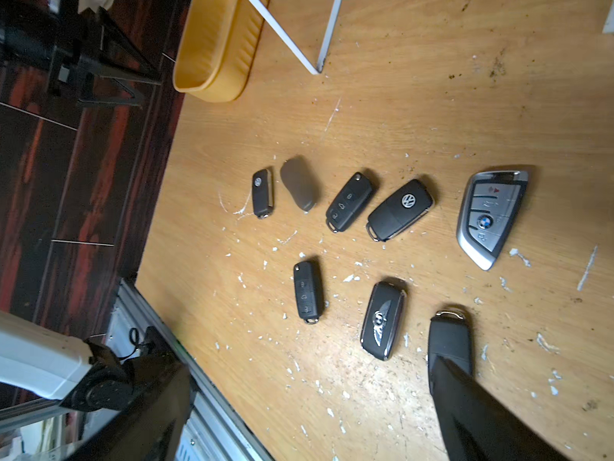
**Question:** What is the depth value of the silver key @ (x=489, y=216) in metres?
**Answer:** 0.212 meters

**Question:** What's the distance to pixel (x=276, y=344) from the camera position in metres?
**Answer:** 0.344 meters

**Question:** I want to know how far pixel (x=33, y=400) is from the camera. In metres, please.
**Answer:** 0.609 meters

